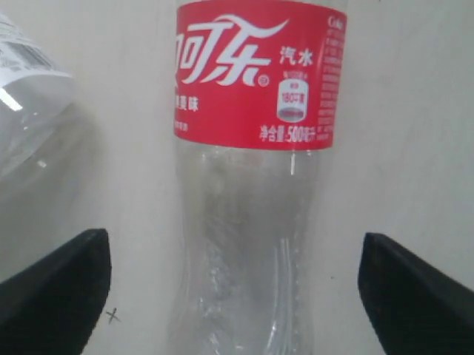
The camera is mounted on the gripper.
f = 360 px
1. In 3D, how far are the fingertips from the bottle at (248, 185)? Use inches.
2.5 in
